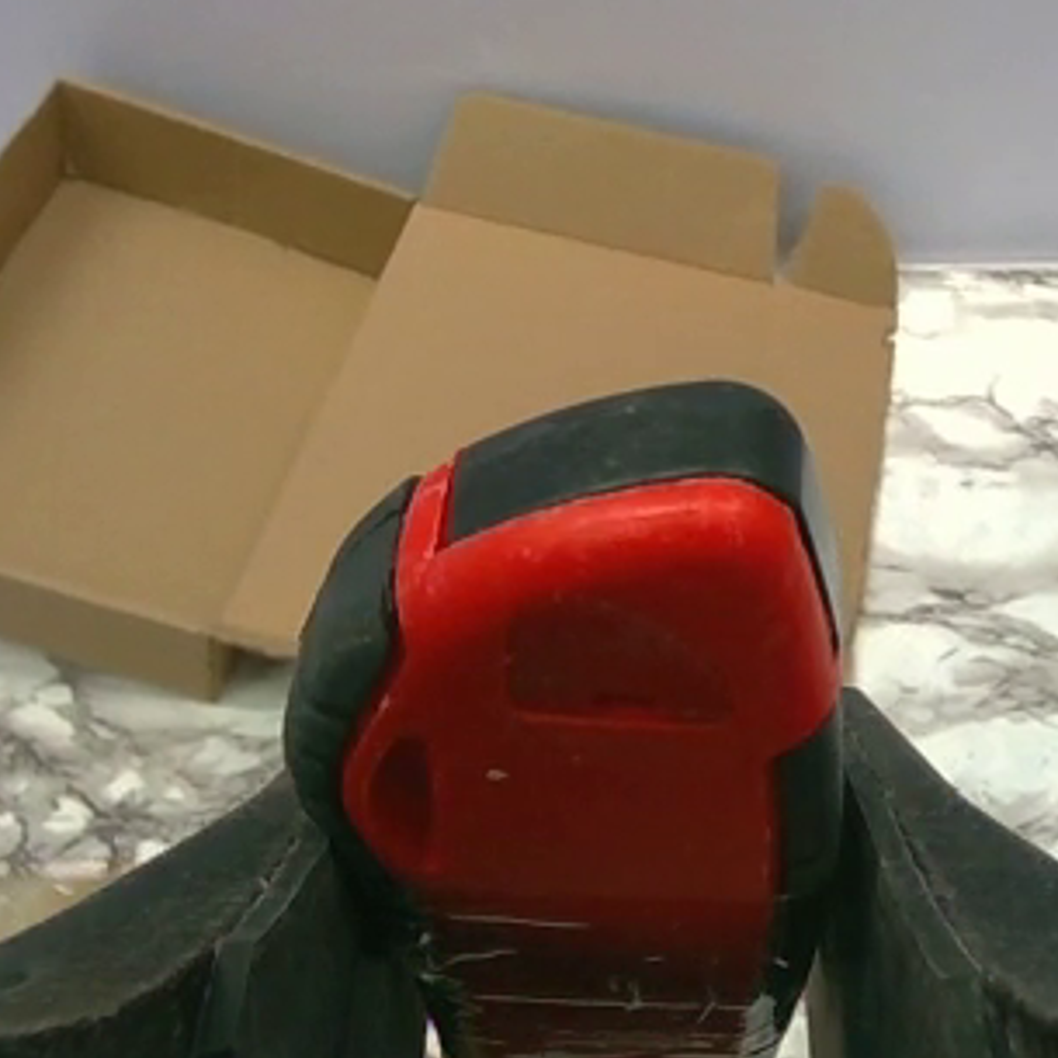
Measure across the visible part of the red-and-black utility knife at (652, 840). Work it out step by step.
True size: about 3.7 cm
Opposite edges: (336, 847), (839, 837)
Size in pixels = sqrt((839 - 336)^2 + (847 - 837)^2) = 503 px
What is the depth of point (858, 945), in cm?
9.5
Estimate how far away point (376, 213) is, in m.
0.674
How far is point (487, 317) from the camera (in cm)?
62.7
